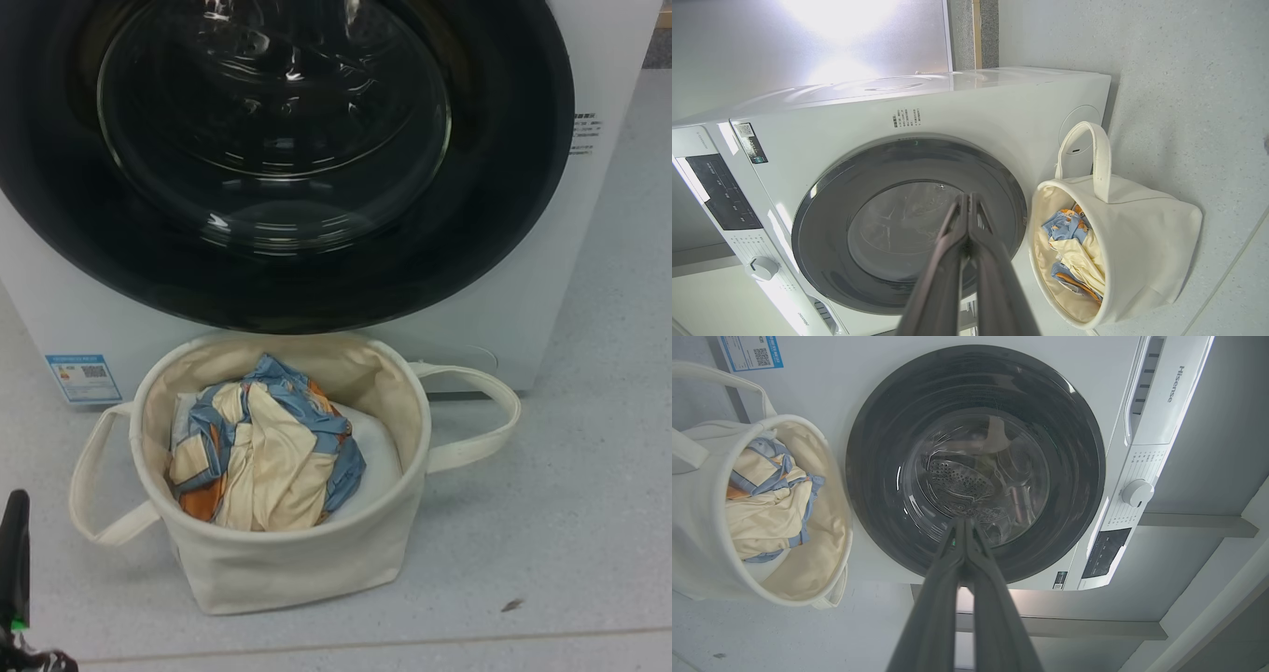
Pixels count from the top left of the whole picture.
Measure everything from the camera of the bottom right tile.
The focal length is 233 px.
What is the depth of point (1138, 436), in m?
0.394
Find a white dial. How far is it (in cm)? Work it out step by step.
Location: (1136, 492)
Edges: (1129, 504), (1146, 481)
Apparent size = √((1146 − 1129)² + (504 − 481)²) = 29 px
Actual size ≈ 5.2 cm
Distance from the camera = focal length × actual size / apparent size = 233 × 5.2 / 29 = 41.8 cm
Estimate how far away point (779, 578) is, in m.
0.406
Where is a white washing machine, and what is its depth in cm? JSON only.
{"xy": [826, 378], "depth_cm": 38.8}
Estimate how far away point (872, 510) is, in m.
0.475
